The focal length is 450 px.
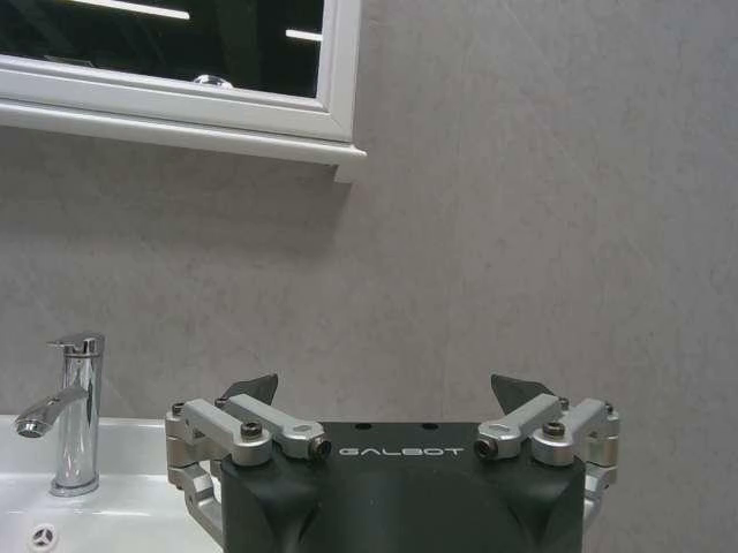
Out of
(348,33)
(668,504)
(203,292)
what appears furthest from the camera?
(668,504)

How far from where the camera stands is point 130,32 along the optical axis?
22.05 inches

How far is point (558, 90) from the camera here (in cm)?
73.8

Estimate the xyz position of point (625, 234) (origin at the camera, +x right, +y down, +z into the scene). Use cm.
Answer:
(44.2, -7.6, 75.1)

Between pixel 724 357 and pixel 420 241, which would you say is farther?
pixel 724 357

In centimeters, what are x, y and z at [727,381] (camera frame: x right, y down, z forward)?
(63.8, 17.9, 78.0)

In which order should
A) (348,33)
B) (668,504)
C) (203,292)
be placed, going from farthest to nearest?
1. (668,504)
2. (203,292)
3. (348,33)

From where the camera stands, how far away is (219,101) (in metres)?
0.545

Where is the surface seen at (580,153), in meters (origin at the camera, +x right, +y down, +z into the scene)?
(0.361, -0.209, 0.741)

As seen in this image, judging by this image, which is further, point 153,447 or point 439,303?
point 439,303

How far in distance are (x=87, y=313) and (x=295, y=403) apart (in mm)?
317

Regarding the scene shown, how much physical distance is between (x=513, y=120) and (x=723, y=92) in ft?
1.325

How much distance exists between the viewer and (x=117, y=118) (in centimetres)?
52.9

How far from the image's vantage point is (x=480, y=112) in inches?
28.17

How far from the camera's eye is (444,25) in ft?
2.329

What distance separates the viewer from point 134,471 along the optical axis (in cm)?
59.7

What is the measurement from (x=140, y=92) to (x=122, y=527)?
1.651ft

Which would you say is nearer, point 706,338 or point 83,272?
point 83,272

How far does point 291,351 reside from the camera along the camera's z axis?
66.2 cm

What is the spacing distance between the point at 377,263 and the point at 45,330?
47.1 cm

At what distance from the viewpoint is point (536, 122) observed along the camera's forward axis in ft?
2.397

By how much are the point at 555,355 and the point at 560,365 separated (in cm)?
2.0

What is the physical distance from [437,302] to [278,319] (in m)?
0.243
